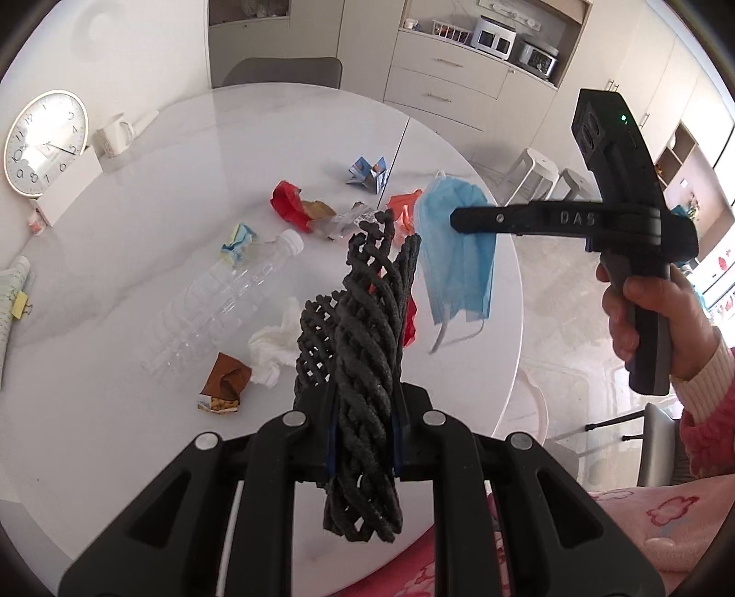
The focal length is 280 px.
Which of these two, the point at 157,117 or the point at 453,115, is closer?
the point at 157,117

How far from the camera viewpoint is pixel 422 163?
20.20 inches

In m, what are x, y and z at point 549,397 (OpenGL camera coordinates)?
(0.894, -0.470, -1.083)

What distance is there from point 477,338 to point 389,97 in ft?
6.70

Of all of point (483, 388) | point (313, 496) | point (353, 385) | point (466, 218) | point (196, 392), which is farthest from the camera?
point (483, 388)

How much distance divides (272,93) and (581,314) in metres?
1.95

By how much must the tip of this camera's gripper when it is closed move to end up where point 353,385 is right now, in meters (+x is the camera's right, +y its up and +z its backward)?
(-0.003, 0.007, 0.041)

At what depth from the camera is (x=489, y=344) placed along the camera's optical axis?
32.3 cm

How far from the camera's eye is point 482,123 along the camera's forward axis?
5.457ft

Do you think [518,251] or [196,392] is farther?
[518,251]

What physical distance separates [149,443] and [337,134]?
62.4cm

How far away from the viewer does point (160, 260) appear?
31.5 cm

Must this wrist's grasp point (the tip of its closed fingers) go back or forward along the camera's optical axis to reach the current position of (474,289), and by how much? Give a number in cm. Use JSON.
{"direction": "forward", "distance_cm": 6.0}

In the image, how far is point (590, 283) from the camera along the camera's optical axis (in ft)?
5.15

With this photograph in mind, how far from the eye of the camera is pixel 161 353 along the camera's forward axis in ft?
0.84

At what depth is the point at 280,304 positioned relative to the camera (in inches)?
12.25

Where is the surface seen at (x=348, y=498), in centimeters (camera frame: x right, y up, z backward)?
(-0.4, -6.1, -7.1)

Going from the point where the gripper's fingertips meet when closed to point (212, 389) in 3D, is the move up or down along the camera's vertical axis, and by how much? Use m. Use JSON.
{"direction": "down", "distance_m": 0.053}

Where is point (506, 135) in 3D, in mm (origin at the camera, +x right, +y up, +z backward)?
(1091, 1233, -1677)

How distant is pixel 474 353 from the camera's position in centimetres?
31.3

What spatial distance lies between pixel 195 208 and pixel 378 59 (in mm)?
1895

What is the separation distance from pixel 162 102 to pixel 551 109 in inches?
89.84

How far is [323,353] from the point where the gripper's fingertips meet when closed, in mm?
21

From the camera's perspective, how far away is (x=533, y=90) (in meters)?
1.29

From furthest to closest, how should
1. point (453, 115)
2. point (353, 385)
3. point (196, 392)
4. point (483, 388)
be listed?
point (453, 115)
point (483, 388)
point (196, 392)
point (353, 385)

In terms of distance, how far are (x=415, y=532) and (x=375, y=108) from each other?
2.859 feet

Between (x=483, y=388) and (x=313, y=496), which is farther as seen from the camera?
(x=483, y=388)
